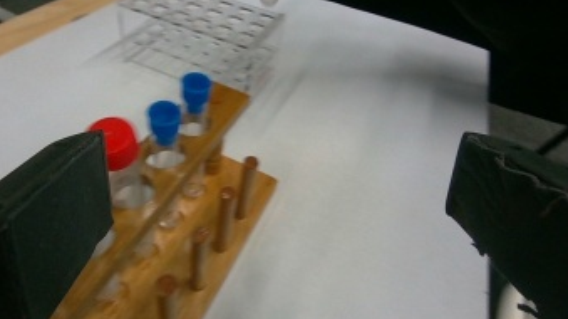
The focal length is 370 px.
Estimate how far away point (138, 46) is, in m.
0.407
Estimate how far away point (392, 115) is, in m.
0.390
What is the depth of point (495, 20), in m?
0.358
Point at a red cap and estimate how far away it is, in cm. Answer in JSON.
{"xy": [119, 131], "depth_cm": 14.6}
